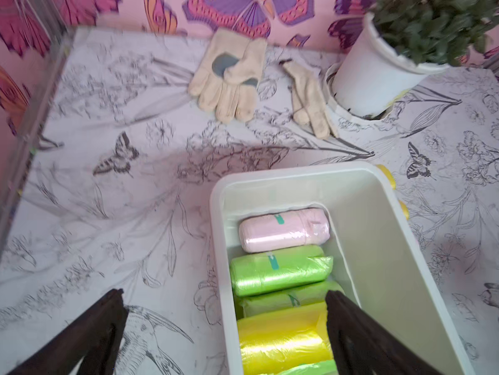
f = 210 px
(1) If a grasp were aimed at the exact centre of this view, on which side of the off-white rectangular plastic storage box at (380, 272) would the gripper close, right or left?
1. right
2. left
Solution: 2
(2) Suppose the image is mirrored across its vertical midline. Is the off-white rectangular plastic storage box at (380, 272) then left or right of centre?
1. right
2. left
Solution: 2
(3) If y increases upward from the bottom of the image, is the y of the yellow roll at (283, 337) minus the y of the green roll at (262, 272) negative or positive?
1. positive
2. negative
Solution: 2
